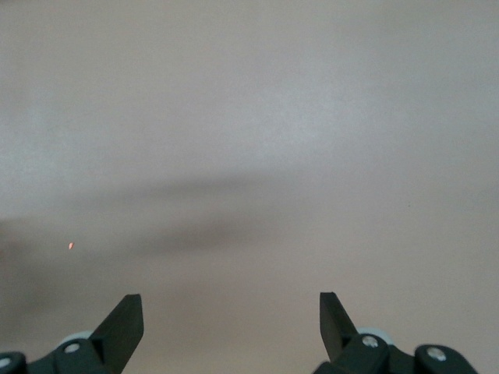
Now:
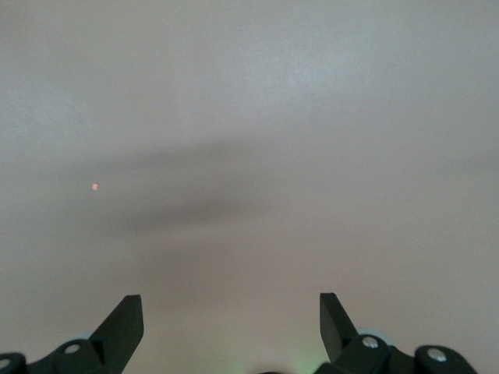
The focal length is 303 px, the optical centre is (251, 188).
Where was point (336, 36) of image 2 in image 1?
[299, 117]
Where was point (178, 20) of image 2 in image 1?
[158, 99]
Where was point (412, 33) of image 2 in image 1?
[368, 117]
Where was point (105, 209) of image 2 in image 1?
[77, 267]
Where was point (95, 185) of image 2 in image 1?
[69, 244]
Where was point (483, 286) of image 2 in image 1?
hidden
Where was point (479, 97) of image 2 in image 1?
[432, 174]
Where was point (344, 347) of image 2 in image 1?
on the gripper
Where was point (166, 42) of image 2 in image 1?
[145, 117]
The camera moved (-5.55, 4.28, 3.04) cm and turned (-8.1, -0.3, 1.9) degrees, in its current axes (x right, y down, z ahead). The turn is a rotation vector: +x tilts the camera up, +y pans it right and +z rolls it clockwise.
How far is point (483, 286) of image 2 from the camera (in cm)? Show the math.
In image 1: hidden, so can't triangulate
Estimated depth ≈ 62.2 cm
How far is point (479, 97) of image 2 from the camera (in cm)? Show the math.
In image 1: (432, 174)
Lens distortion: small
Corrected for the turn = (432, 174) rotated by (8.1, 0.3, -1.9) degrees = (436, 124)
Parallax in x = 436 - 479 = -43 px
Pixels from centre = 436 - 251 = 185 px
Depth = (focal length × move right - pixels from centre × move ahead) / parallax = (303 × (-5.55) - 185 × 3.04) / (-43) = (-1681.65 - 562.4) / (-43) = -2244.05 / (-43) = 52.2 cm
